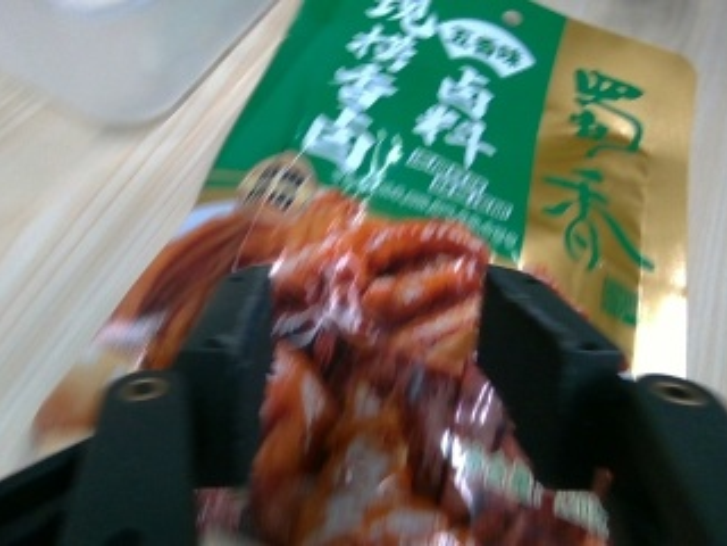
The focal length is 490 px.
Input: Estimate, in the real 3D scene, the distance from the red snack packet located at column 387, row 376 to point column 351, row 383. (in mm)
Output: 10 millimeters.
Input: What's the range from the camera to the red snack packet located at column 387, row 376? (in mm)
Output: 131 millimeters.
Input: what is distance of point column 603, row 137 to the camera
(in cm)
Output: 19.2 centimeters.
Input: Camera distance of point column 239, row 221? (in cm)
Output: 14.8 centimeters.
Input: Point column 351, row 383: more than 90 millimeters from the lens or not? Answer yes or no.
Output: Yes.
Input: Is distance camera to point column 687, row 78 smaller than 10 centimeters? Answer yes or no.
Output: No.
